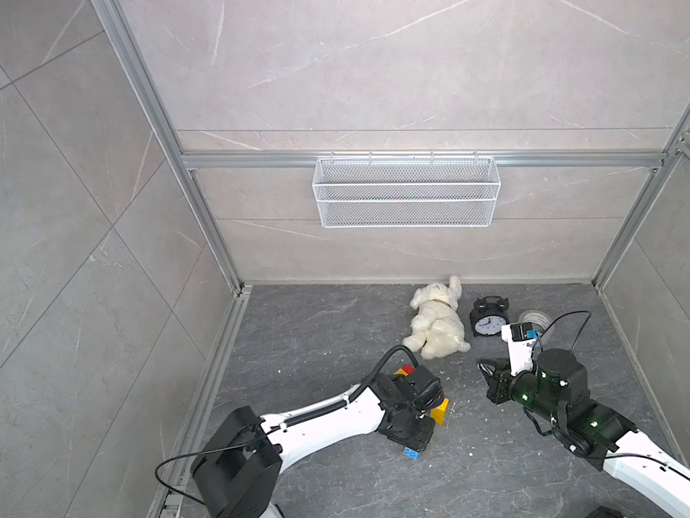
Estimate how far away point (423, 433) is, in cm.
73.8
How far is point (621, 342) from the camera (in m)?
1.144
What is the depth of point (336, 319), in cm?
114.3
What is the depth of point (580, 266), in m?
1.233
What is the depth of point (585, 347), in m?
1.081
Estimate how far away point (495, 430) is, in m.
0.916
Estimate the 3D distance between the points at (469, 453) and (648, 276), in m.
0.702
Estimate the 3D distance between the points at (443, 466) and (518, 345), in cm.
36.8
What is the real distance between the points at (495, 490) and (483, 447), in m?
0.093
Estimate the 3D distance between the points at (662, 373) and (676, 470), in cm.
63.2
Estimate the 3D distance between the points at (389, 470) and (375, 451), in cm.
5.3
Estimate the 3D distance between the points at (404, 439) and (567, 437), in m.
0.304
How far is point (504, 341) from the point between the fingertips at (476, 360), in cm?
9.8
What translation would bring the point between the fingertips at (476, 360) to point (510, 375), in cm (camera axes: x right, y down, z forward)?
4.1, 1.4, -9.5
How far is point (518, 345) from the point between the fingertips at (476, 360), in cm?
12.0
